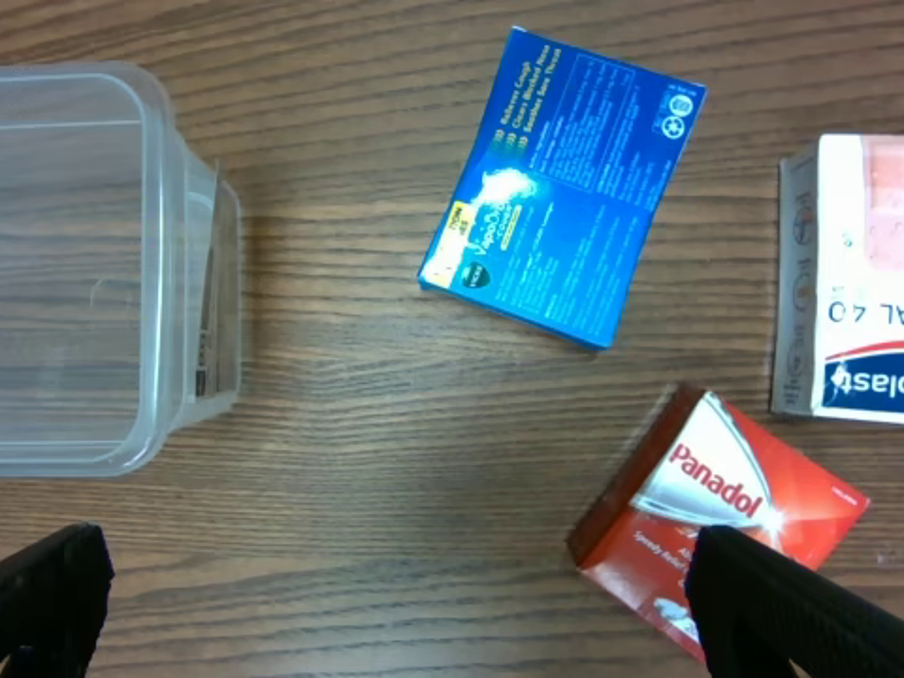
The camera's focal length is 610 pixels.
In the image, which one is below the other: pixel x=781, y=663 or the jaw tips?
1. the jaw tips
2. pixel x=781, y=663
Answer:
2
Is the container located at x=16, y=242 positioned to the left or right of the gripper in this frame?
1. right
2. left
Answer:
2
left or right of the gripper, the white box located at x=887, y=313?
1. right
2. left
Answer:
1
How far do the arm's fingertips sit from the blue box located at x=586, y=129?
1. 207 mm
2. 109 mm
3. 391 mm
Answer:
1
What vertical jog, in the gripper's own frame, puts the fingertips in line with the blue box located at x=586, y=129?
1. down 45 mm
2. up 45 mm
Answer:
2
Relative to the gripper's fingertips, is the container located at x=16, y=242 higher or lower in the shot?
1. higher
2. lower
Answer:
1
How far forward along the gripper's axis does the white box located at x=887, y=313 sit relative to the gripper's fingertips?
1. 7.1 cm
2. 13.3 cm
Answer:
2
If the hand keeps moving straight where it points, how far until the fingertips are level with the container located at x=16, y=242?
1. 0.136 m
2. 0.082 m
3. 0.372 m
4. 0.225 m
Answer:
4
